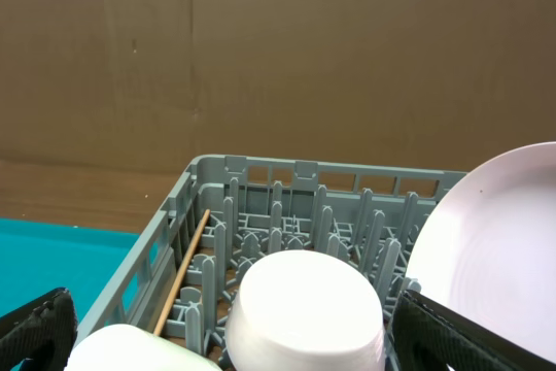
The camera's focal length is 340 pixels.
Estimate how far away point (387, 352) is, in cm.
27.6
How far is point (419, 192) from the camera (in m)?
0.44
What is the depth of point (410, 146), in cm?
56.6
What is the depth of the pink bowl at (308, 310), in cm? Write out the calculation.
Real span: about 10.1 cm
Opposite edges: (230, 310), (381, 310)
Span in pixels = 381 - 230 = 151 px
Distance = focal length * real span / span in pixels = 340 * 10.1 / 151 = 22.7 cm
